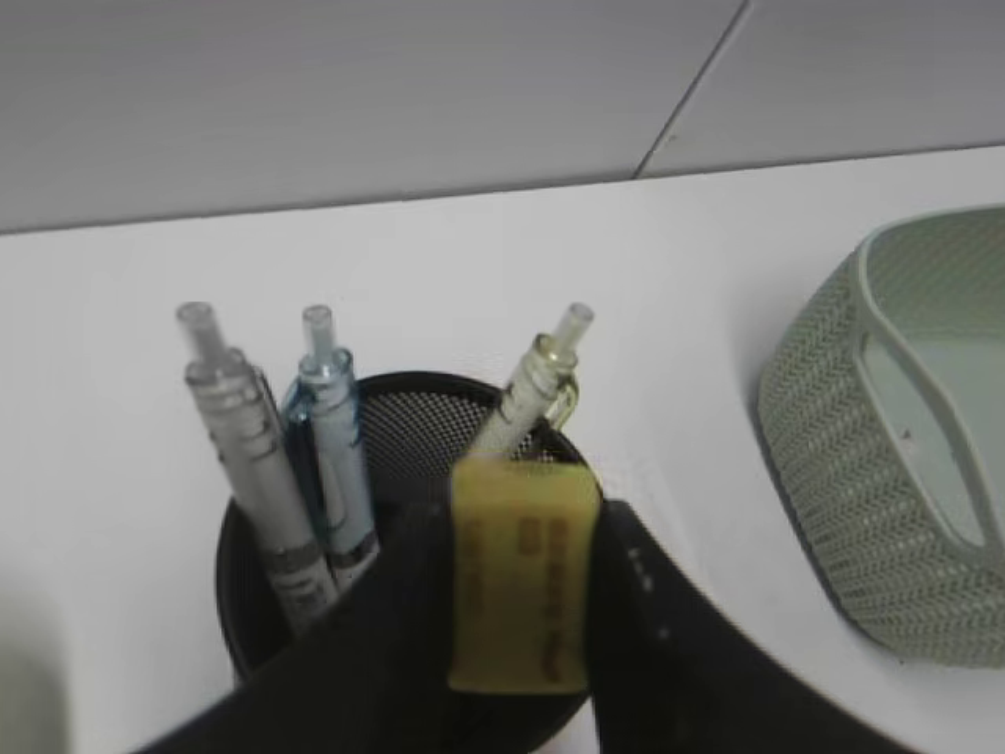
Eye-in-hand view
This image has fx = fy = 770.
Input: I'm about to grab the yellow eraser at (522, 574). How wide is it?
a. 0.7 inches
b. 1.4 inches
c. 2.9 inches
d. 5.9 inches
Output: a
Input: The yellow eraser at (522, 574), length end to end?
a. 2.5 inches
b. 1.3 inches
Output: b
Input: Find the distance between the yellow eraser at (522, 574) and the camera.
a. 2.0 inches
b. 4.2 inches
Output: b
